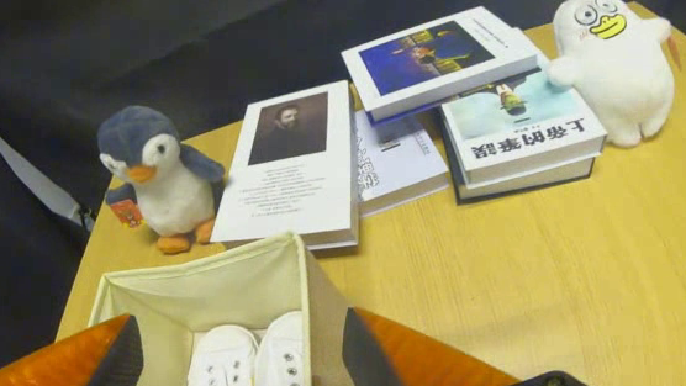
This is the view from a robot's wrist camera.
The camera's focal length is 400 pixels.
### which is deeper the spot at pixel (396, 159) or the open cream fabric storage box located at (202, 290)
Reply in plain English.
The spot at pixel (396, 159) lies farther out.

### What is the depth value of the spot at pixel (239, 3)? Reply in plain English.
About 64.8 cm.

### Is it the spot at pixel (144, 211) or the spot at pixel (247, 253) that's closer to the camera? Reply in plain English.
The spot at pixel (247, 253) is nearer.

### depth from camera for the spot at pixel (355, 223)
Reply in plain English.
Its depth is about 43.9 cm.

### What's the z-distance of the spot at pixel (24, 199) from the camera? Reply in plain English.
Maybe 83.0 cm.

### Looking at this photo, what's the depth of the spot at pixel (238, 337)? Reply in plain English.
I'd estimate 37.0 cm.

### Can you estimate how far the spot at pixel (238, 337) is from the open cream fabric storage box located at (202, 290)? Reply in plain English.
I get 8.1 cm.

